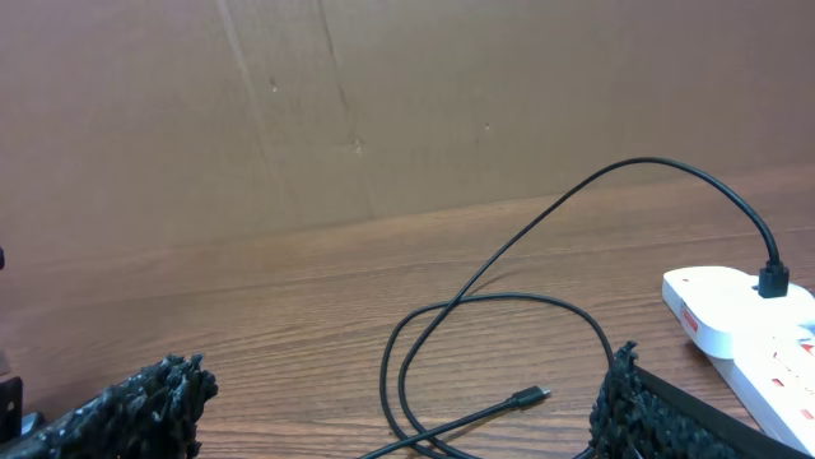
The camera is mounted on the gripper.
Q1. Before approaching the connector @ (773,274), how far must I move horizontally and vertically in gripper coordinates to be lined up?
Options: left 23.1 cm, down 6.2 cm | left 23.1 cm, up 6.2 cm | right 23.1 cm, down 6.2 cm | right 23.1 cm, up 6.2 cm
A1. right 23.1 cm, down 6.2 cm

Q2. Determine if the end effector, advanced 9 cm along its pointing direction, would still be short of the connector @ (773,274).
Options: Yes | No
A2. Yes

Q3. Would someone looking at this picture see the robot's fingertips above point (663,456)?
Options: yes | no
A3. yes

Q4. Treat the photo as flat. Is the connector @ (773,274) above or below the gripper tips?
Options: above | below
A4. above

